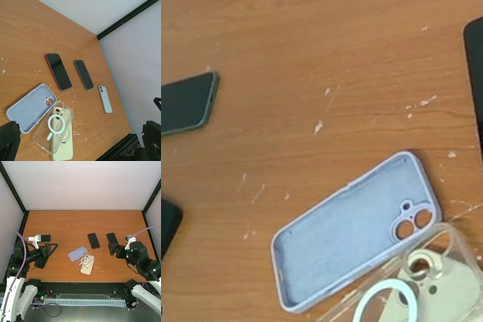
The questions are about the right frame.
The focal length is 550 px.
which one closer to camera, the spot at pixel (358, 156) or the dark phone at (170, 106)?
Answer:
the spot at pixel (358, 156)
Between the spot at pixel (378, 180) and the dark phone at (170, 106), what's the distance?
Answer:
33.3 cm
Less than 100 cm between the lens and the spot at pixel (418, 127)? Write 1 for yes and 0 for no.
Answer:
1
